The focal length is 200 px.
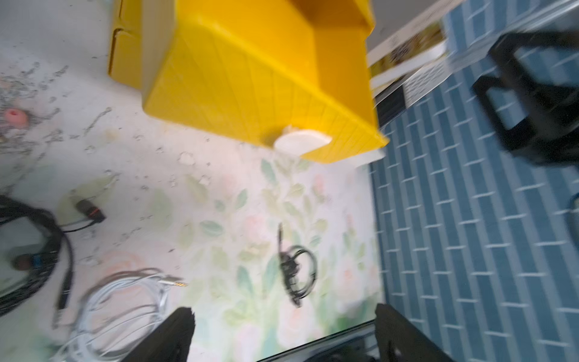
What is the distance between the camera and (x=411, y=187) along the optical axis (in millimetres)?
678

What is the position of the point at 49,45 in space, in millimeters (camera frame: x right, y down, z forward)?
(-226, -135, 196)

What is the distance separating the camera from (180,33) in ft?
0.22

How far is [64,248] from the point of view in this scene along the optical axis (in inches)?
7.02

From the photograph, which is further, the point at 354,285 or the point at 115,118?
the point at 354,285

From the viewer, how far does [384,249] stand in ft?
2.28

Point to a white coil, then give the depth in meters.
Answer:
[122, 301], 0.199 meters

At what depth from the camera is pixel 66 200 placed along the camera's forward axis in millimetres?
185

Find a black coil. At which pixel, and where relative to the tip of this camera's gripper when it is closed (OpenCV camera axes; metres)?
(295, 272), offset (0.024, 0.083, 0.273)

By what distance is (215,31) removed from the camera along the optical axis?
6.9cm

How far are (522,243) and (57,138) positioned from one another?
0.86 m

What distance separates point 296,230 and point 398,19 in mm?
395

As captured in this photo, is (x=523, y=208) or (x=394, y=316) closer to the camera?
(x=394, y=316)

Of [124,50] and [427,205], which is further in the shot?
[427,205]

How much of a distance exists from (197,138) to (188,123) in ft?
0.60

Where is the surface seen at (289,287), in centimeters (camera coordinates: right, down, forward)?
(1.2, 15.1, 35.3)

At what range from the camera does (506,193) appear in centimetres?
52.2

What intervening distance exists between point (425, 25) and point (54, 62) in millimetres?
495

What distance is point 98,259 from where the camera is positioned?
193 mm
